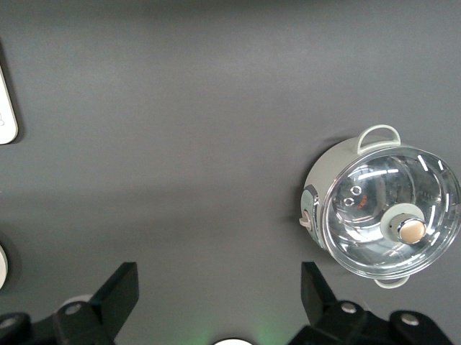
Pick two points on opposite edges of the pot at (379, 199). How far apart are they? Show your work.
True span: about 27.6 cm
Opposite edges: (316, 162), (446, 248)
Apparent span = sqrt((446 - 316)^2 + (248 - 162)^2) = 156 px
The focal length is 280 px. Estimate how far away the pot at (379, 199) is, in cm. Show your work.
Distance from the camera = focal length * true span / apparent span = 280 * 27.6 / 156 = 49.5 cm
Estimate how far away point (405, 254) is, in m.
0.50
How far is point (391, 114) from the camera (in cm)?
56.1
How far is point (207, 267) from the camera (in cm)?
64.2
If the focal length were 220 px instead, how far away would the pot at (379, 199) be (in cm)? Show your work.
Distance from the camera = focal length * true span / apparent span = 220 * 27.6 / 156 = 38.9 cm
